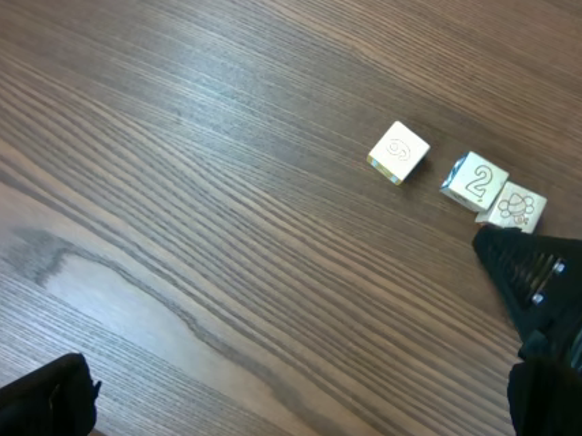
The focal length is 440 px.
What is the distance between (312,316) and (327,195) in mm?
90

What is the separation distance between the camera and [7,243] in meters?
0.357

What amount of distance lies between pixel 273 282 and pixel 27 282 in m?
0.195

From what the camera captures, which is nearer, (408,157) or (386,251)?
(408,157)

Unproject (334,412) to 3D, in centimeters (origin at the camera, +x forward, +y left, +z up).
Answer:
(32.3, -3.2, -14.3)

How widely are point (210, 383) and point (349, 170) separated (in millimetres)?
190

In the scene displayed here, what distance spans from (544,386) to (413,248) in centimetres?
23.8

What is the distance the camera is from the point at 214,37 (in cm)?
34.2

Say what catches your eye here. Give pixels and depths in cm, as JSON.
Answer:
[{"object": "end cube", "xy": [398, 153], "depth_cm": 29.4}]

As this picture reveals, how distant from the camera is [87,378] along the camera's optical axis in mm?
96

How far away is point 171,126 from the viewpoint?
1.128ft

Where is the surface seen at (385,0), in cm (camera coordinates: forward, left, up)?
(32.8, -7.1, 16.3)

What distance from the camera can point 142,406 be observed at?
1.116ft

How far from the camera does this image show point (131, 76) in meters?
0.349

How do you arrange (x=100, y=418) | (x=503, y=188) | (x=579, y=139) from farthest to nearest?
1. (x=100, y=418)
2. (x=579, y=139)
3. (x=503, y=188)

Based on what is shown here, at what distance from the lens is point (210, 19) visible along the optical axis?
1.126 feet

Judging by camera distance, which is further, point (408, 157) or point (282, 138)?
point (282, 138)

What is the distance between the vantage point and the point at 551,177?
31.0 cm
